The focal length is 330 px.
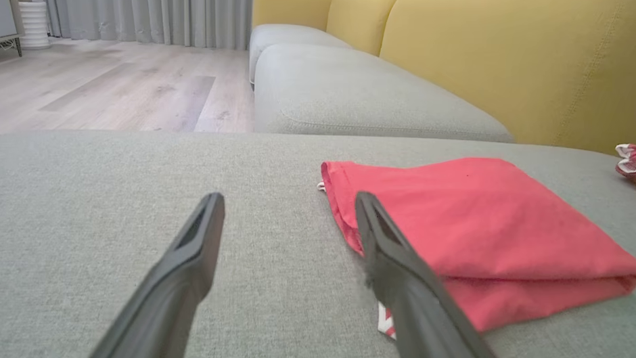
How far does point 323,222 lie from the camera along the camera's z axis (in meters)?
0.274

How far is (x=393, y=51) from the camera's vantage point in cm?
150.2

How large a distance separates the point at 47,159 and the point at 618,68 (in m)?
0.945

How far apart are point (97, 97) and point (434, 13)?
5.262ft

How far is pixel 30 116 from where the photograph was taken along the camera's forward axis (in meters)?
1.276

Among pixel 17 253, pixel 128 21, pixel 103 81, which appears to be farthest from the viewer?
pixel 128 21

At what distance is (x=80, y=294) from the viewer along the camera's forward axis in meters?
0.184

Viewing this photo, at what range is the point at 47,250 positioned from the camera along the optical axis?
206 mm

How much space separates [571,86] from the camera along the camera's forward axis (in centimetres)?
70.1

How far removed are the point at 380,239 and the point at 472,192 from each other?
0.217 meters

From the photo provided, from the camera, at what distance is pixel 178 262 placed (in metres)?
0.074

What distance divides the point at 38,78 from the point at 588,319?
2483 mm

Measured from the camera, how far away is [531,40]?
0.787 metres

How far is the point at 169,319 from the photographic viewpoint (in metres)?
0.063

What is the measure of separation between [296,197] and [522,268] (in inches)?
6.91

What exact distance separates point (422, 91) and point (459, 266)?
73.6 centimetres

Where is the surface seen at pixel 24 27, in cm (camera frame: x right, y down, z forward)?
(-227.3, -118.1, 227.3)

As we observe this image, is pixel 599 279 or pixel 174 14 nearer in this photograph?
pixel 599 279

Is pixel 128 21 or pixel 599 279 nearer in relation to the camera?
pixel 599 279

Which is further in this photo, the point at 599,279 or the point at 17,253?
the point at 599,279

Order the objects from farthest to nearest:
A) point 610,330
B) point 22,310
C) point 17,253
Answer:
point 610,330 → point 17,253 → point 22,310

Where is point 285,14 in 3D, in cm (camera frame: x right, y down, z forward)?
(-25.8, -129.7, 256.4)

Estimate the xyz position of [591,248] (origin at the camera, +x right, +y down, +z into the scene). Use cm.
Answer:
(19.8, 5.0, 25.0)
